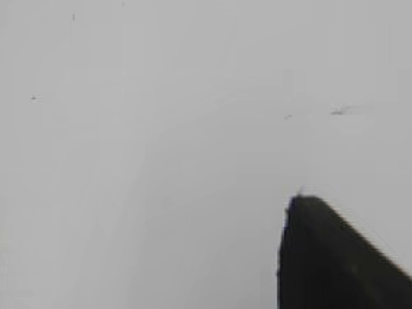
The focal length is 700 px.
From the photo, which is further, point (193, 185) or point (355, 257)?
point (193, 185)

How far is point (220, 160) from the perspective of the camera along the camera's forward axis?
36.7cm

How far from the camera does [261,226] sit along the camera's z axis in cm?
35.0

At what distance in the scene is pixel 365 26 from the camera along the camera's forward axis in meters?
0.415

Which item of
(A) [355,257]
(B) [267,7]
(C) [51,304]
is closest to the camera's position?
(A) [355,257]

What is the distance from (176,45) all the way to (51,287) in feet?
0.511

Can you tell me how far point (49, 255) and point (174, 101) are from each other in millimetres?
107

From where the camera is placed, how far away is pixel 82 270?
33.3cm

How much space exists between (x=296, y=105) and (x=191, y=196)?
79 millimetres

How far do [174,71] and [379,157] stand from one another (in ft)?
0.389

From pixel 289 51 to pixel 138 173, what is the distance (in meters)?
0.116

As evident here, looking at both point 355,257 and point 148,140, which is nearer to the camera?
point 355,257

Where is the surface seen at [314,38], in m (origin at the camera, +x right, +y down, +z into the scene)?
(0.062, -0.067, 0.410)

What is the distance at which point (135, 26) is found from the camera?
411 millimetres

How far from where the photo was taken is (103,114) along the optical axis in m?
0.378

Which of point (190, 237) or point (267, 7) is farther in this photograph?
point (267, 7)

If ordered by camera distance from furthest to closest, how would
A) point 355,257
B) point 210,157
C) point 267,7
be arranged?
point 267,7
point 210,157
point 355,257

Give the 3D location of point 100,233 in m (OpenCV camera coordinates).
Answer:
(-0.051, 0.039, 0.343)

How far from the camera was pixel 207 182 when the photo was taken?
360 mm

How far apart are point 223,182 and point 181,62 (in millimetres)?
79

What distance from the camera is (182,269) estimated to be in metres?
0.337

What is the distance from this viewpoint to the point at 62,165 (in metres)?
0.360

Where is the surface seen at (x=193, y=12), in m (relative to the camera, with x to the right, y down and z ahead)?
(-0.008, -0.085, 0.417)
